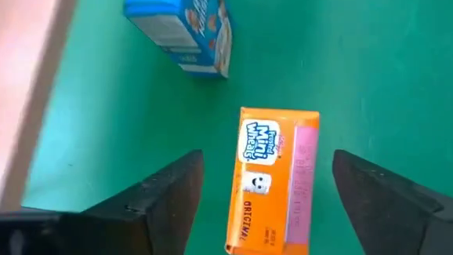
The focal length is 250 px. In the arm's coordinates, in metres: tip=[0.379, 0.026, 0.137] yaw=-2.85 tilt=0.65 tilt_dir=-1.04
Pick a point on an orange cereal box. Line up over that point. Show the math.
Orange cereal box: at (273, 180)
Spot straight below the gripper: (271, 163)
Gap right in the picture: about 0.001 m
Gap up in the picture: about -0.009 m
Picture right, in the arm's axes = (cos(yaw), sin(yaw)) = (cos(-2.85), sin(-2.85)) = (-0.958, -0.287)
Picture up, in the arm's axes = (-sin(yaw), cos(yaw)) = (0.287, -0.958)
Move = gap right * picture right + gap up * picture up = 0.001 * (-0.958, -0.287) + (-0.009) * (0.287, -0.958) = (-0.004, 0.008) m
Goal = tip + move = (0.379, 0.026) + (-0.004, 0.008) = (0.375, 0.034) m
Distance to move = sqrt((-0.004)^2 + 0.008^2) = 0.009 m
Lined up to begin with (within 0.02 m)? 0.009 < 0.02, so yes
